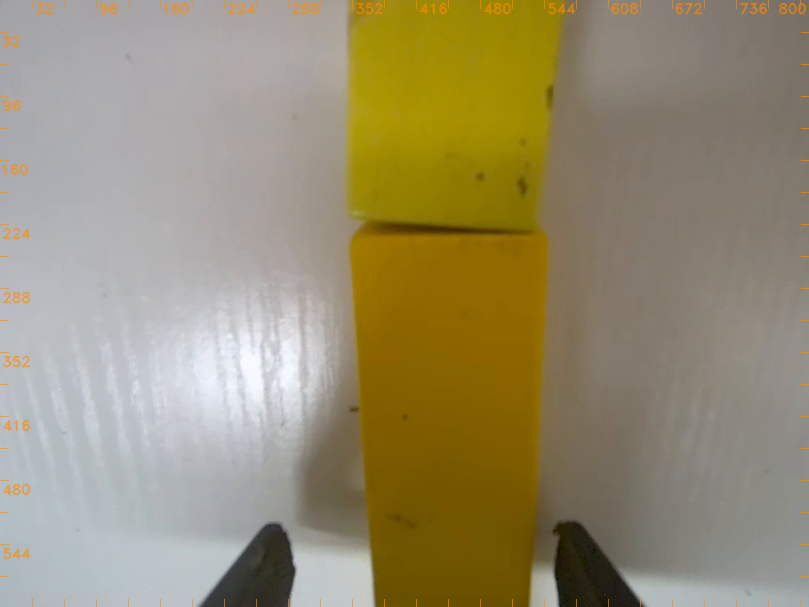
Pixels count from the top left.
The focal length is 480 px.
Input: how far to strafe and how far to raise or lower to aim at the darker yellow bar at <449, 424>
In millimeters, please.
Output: right: 5 millimetres, up: 31 millimetres
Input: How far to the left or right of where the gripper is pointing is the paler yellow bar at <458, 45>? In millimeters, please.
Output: right: 5 millimetres
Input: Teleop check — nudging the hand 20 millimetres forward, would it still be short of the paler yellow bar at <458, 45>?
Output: nope
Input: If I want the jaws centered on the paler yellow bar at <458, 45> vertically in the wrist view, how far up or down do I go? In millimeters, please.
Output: up: 85 millimetres
